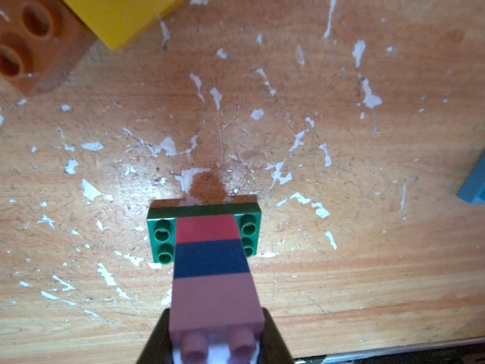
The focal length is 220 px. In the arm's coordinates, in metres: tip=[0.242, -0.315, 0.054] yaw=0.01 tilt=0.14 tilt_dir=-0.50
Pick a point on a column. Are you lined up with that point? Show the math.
Column: pixel (210, 256)
Spot straight below the gripper: (212, 318)
Error right in the picture ≈ 0.000 m
Error up in the picture ≈ 0.021 m
Picture right, in the arm's axes = (cos(yaw), sin(yaw)) = (cos(0.01), sin(0.01)) = (1.000, 0.010)
Picture up, in the arm's axes = (-sin(yaw), cos(yaw)) = (-0.010, 1.000)
Move = error right × picture right + error up × picture up = 0.000 × (1.000, 0.010) + 0.021 × (-0.010, 1.000) = (0.000, 0.021) m
New position = tip + move = (0.242, -0.315) + (0.000, 0.021) = (0.242, -0.294) m
Distance to move = √(0.000² + 0.021²) = 0.021 m
Lined up (within 0.02 m)? 0.021 ≥ 0.02, so no
